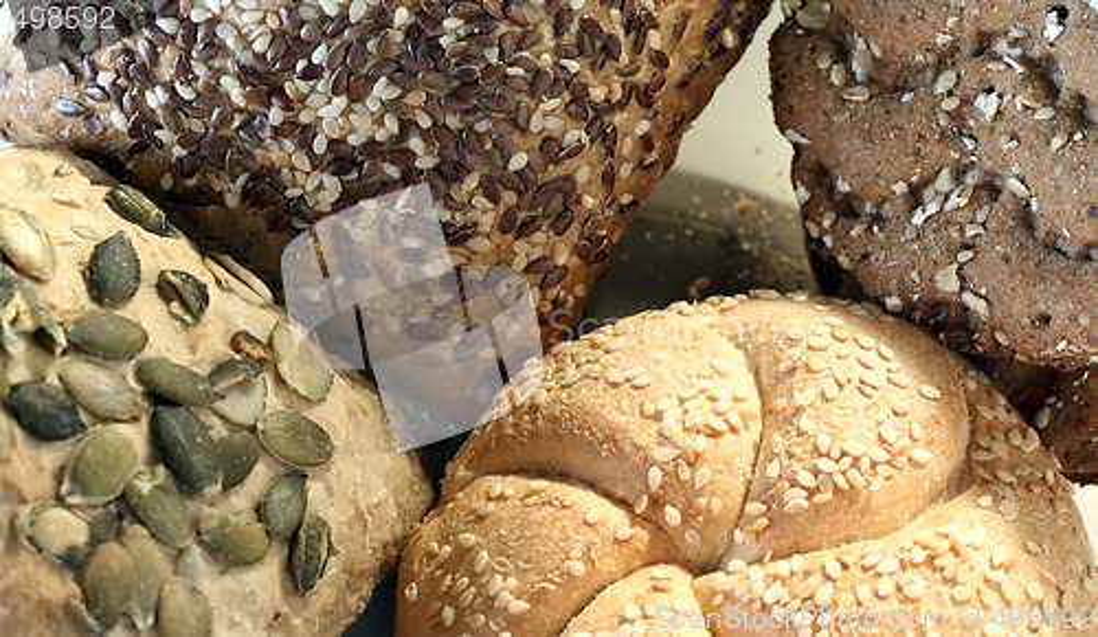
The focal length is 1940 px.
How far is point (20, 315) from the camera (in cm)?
23.7
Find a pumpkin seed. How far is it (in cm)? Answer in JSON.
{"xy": [102, 389], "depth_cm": 23.9}
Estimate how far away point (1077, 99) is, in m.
0.269
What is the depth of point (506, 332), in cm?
30.1
